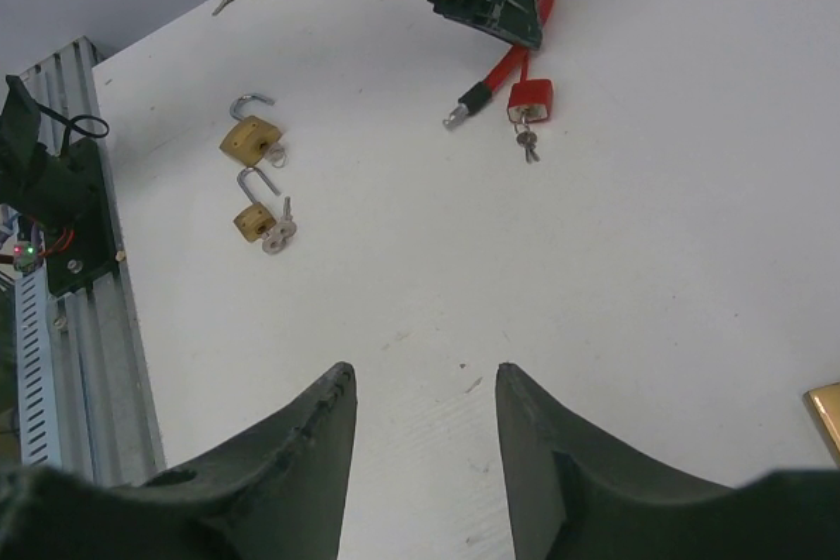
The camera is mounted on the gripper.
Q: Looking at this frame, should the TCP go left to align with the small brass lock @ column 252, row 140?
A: yes
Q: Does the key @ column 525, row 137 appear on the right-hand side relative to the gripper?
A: yes
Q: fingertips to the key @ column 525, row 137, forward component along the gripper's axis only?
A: 31.3 centimetres forward.
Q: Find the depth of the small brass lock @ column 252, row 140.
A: About 51.5 centimetres.
